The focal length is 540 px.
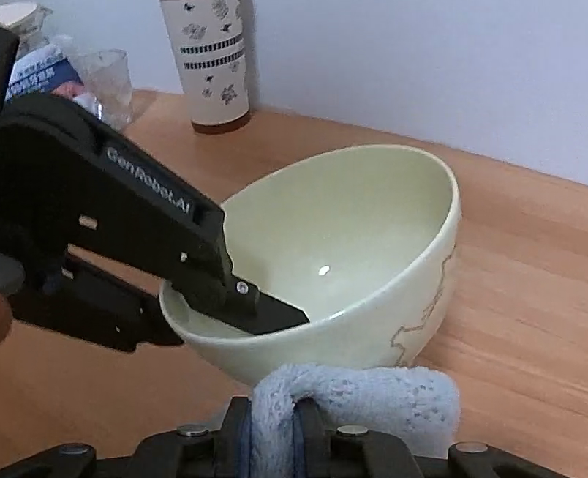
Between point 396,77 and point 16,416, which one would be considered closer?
point 16,416

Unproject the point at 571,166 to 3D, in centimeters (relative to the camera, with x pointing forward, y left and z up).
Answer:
(43.5, -24.5, 6.7)

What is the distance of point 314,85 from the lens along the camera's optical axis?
550 mm

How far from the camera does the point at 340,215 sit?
245mm

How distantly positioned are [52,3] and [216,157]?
42.4cm

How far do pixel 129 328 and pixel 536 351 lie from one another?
0.235 meters

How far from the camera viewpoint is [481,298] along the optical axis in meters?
0.345

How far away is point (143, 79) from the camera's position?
27.08 inches

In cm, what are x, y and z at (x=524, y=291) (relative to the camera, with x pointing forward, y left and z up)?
(34.5, -15.6, -3.3)

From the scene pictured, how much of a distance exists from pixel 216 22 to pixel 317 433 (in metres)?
0.471

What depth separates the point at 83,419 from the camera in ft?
0.976

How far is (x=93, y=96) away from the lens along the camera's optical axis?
530 millimetres

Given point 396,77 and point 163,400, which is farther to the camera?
point 396,77

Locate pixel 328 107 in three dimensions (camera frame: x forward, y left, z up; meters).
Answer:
(0.558, -0.037, 0.138)

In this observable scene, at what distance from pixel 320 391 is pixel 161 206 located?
8.2cm

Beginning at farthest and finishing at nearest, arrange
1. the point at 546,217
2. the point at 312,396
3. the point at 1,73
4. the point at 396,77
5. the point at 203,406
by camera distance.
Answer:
the point at 396,77
the point at 546,217
the point at 203,406
the point at 1,73
the point at 312,396

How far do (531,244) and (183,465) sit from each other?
35.7cm

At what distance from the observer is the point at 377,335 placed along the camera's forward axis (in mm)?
168

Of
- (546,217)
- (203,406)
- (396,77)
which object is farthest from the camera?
(396,77)

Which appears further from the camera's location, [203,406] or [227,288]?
[203,406]

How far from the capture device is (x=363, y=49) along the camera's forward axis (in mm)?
492

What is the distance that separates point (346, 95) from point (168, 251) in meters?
0.395

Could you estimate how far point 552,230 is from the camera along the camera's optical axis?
0.392m
